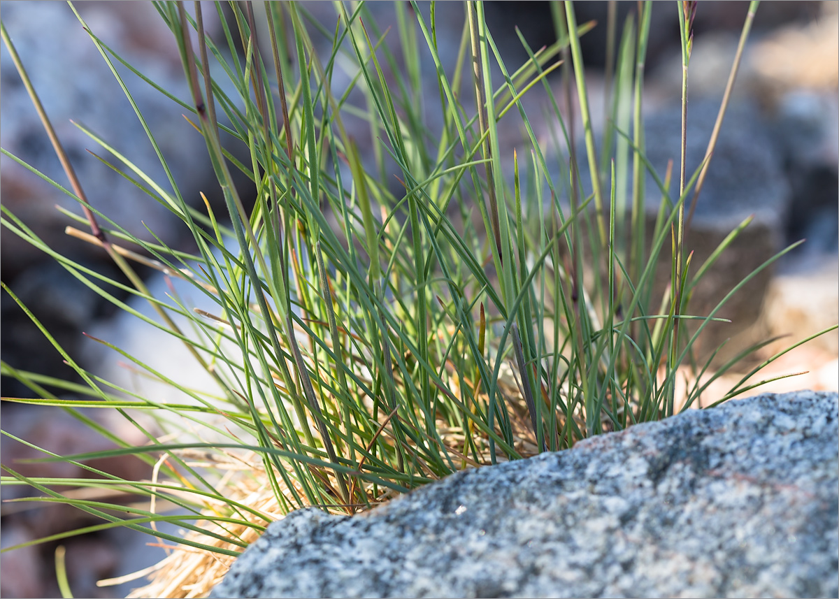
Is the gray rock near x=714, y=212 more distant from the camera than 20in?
No.

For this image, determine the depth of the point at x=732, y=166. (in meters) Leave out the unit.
0.370

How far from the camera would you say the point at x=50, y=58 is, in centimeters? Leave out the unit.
37.2

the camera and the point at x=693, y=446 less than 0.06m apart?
No.

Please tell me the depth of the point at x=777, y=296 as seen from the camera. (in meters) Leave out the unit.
0.353

